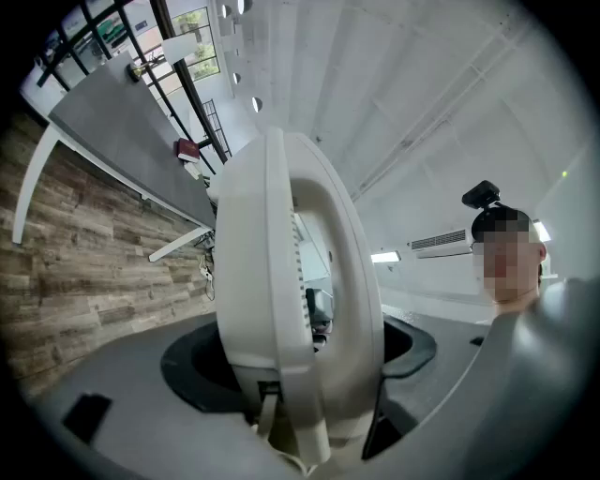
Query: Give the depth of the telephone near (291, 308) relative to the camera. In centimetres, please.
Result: 6 centimetres
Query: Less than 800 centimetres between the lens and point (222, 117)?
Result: yes
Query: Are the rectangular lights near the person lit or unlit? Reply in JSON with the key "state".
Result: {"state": "lit"}
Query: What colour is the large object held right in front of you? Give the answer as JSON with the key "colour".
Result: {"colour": "white"}
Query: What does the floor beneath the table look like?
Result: Brown wood planks
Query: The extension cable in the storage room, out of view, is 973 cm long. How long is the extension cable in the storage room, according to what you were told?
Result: 973 cm
